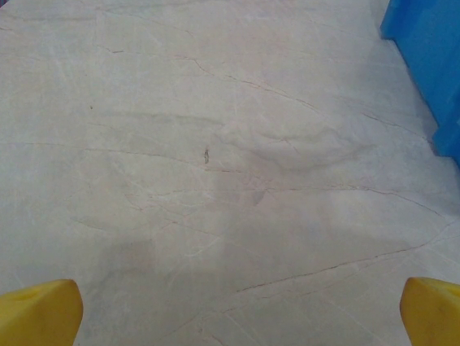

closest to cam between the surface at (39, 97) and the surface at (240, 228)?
the surface at (240, 228)
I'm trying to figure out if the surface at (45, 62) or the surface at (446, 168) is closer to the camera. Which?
the surface at (446, 168)
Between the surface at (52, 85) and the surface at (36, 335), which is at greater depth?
the surface at (52, 85)
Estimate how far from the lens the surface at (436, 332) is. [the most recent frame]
around 7.6 cm
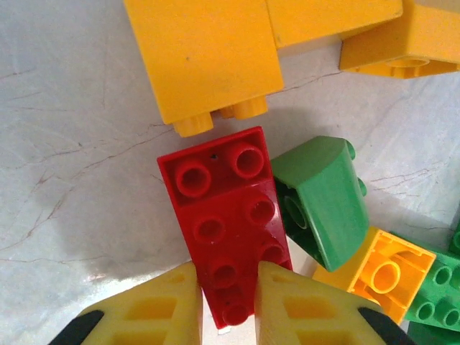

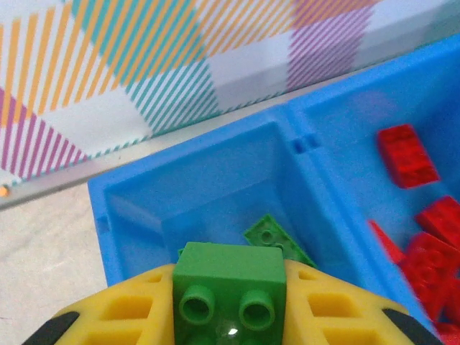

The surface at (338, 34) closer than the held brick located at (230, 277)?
no
